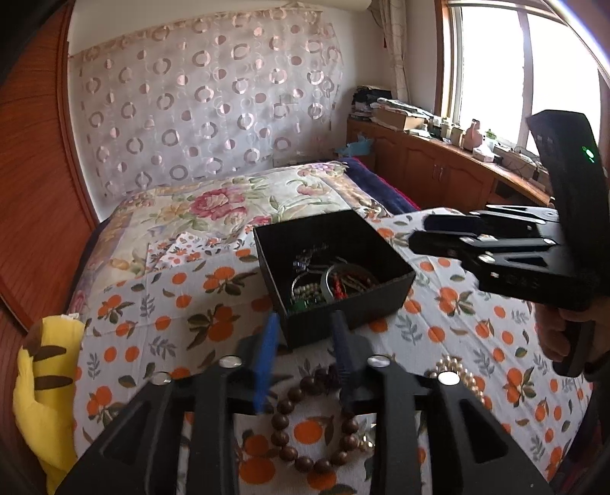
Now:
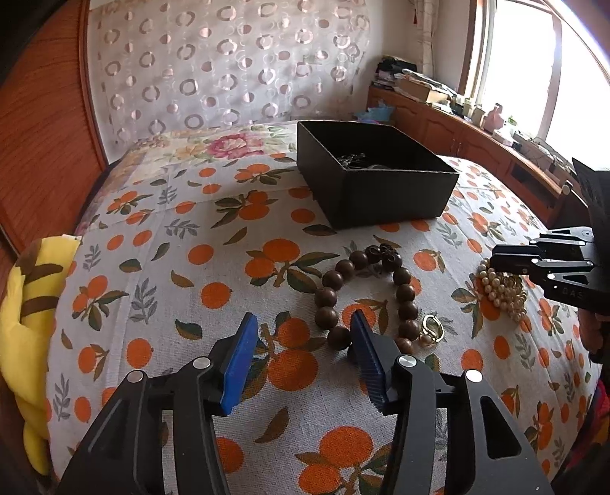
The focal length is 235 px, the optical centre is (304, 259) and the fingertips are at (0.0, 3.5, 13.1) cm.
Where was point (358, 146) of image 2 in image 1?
[320, 237]
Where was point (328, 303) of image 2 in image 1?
[280, 427]
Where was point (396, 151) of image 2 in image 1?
[357, 240]
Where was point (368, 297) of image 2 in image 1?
[317, 413]
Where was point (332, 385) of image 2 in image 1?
[285, 485]
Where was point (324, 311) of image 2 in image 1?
[276, 435]
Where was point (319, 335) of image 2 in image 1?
[275, 447]
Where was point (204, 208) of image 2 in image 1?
[179, 325]
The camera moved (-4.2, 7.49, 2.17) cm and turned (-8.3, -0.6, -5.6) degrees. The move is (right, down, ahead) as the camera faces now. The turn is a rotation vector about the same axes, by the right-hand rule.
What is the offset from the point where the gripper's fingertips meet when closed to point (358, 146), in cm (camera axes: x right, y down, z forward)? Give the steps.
Same point in image 1: (320, 237)
Lens distortion: too large to triangulate
Estimated depth ≈ 26.3 cm
Right of the camera ≈ 6.7 cm
Down from the camera ≈ -14.0 cm
Offset = (right, down, depth) − fingertips = (6.7, -14.0, 26.3) − (0.0, 3.5, 13.1) = (6.7, -17.5, 13.2) cm
Is that point where the fingertips would close? no
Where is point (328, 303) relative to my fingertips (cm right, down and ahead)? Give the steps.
Same point in image 1: (280, 427)
Lens distortion: too large to triangulate
Estimated depth ≈ 13.9 cm
Right of the camera = (x − centre x) × depth / focal length = (328 − 304) × 13.9 / 235 = 1.4 cm
Down from the camera = (y − centre y) × depth / focal length = (303 − 259) × 13.9 / 235 = 2.6 cm
Offset = (right, down, depth) − fingertips = (1.4, 2.6, 13.9) − (0.0, 3.5, 13.1) = (1.4, -0.9, 0.8) cm
Is that point where the fingertips would close? maybe
